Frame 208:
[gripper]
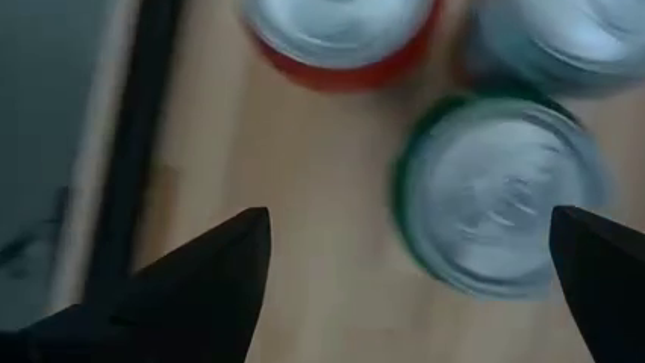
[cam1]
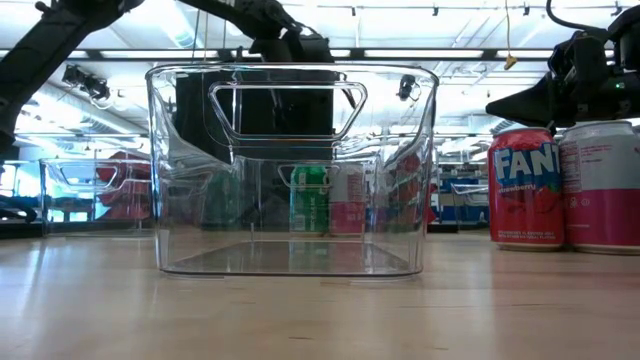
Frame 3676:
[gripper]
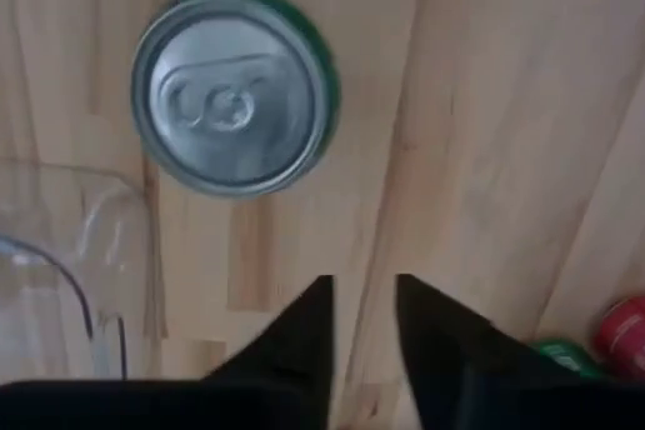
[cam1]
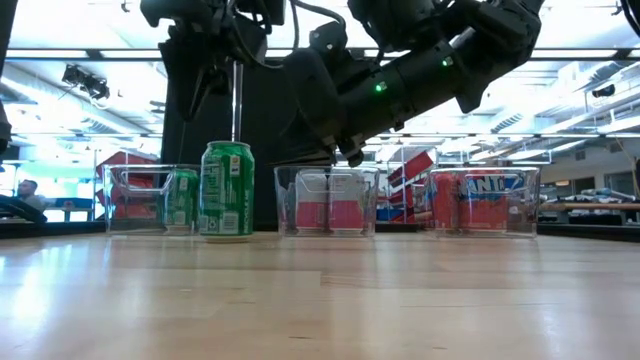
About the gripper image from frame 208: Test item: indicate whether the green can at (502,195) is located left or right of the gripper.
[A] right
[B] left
A
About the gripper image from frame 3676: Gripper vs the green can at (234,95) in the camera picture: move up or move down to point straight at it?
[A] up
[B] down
A
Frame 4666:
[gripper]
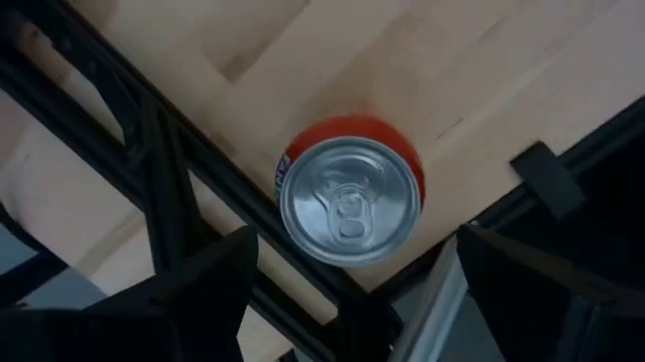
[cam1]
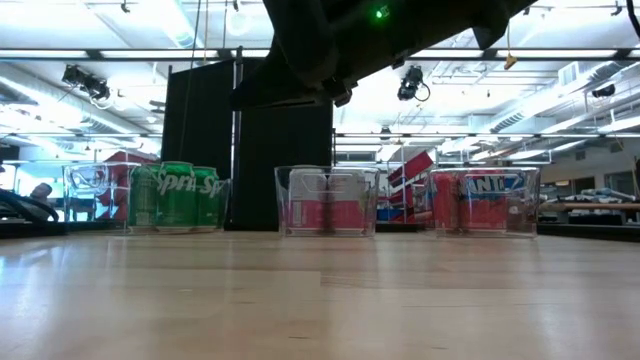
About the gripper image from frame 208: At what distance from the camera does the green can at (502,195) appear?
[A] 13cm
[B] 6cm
A
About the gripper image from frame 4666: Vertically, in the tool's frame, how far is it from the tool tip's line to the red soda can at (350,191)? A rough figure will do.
1cm up
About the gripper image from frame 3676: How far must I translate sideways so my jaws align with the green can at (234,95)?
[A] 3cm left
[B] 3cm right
A
